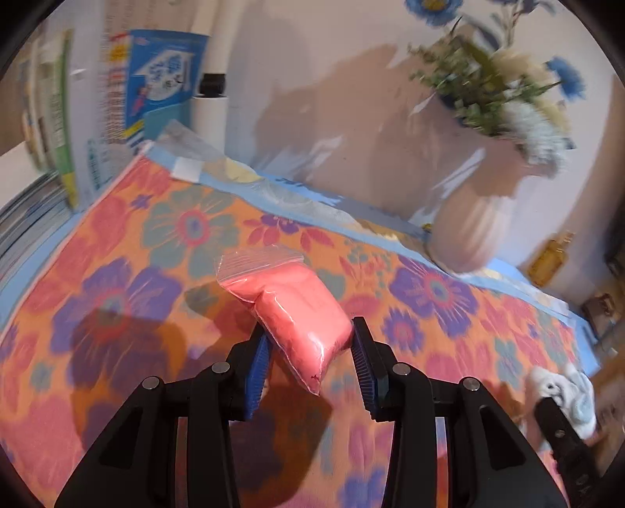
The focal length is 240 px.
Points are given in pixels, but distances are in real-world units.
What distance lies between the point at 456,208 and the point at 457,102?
4.57 inches

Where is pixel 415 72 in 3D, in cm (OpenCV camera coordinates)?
(13.1, -23.4, 21.0)

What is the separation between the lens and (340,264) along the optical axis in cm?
21.5

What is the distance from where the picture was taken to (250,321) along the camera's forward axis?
154mm

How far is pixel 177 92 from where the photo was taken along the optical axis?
236mm

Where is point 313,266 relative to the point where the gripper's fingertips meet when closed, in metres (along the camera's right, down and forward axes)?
(0.003, -0.030, 0.074)

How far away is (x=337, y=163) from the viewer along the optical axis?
316 millimetres

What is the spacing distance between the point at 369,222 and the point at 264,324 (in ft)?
0.76

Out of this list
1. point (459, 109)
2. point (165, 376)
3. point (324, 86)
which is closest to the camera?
point (165, 376)

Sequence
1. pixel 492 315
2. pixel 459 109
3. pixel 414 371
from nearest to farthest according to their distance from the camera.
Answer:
pixel 414 371, pixel 459 109, pixel 492 315

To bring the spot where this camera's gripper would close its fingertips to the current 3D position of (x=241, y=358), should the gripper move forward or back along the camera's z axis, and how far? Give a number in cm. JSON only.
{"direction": "back", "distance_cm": 4.7}

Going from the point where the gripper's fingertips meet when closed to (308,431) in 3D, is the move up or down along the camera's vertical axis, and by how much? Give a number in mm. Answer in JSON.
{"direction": "down", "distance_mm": 60}

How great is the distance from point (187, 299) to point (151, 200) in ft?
0.40

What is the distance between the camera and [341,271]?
0.21m

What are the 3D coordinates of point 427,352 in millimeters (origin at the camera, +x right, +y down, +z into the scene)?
(93, 73, 165)

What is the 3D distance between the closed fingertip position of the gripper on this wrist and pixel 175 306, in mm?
93

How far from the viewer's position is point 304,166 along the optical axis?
0.33m

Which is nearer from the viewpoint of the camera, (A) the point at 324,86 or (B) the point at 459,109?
(B) the point at 459,109

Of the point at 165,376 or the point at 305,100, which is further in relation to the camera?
the point at 305,100

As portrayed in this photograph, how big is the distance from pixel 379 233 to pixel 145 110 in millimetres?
332

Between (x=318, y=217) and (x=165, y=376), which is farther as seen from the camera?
(x=318, y=217)

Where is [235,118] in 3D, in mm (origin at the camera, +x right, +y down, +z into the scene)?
(-109, -207, 295)

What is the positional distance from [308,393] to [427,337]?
0.11 metres

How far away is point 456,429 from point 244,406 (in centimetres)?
6.8

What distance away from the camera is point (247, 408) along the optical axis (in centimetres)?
6.5

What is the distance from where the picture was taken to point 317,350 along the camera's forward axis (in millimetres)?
93

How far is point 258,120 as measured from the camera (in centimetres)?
29.3
